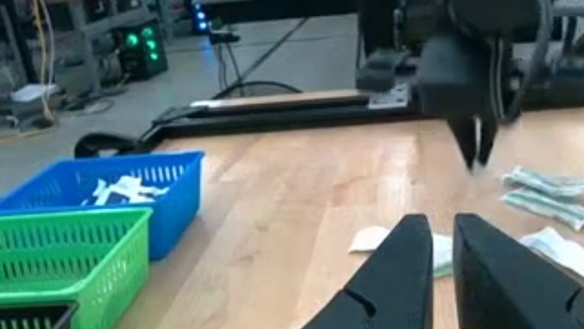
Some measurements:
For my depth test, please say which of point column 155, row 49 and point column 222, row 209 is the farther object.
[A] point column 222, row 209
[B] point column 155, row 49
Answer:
[B] point column 155, row 49
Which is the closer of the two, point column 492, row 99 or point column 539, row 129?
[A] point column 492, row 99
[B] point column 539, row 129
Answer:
[A] point column 492, row 99
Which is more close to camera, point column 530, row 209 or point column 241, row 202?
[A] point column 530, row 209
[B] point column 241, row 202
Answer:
[A] point column 530, row 209
